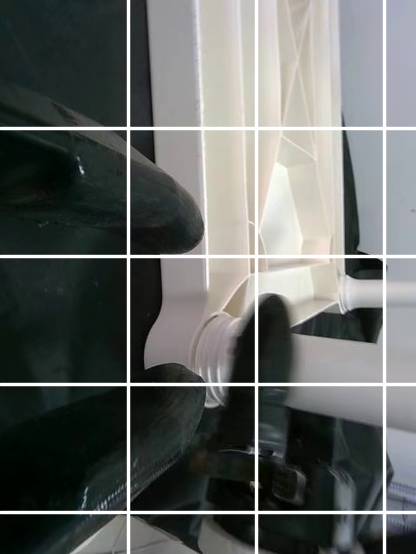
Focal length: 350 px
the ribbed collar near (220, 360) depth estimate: 159 mm
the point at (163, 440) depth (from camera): 68 mm
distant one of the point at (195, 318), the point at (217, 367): the point at (195, 318)
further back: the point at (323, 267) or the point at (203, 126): the point at (323, 267)
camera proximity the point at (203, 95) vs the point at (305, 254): the point at (203, 95)
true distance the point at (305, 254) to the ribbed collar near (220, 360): 224 mm
